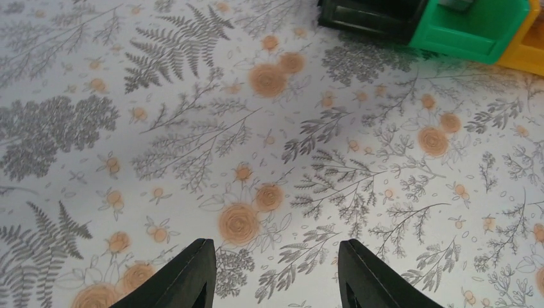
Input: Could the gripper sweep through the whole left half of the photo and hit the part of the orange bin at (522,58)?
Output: no
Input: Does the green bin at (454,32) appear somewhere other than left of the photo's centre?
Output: yes
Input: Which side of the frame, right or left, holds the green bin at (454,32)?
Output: right
